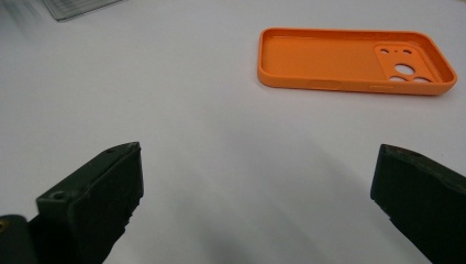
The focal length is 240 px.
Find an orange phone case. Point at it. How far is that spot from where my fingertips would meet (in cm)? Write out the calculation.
Where the fingertips would meet: at (251, 145), depth ≈ 11.2 cm
Orange phone case: at (355, 61), depth ≈ 21.1 cm
Forward = object depth − fingertip depth = 21.1 − 11.2 = 9.9 cm
Right of the fingertips ≈ 10.0 cm
Down from the fingertips ≈ -6.9 cm
Total distance = √(forward² + right² + down²) = √(9.9² + 10.0² + (-6.9)²) = 15.7 cm
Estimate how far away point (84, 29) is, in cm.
25.8
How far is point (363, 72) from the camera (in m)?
0.202
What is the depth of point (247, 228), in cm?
13.0
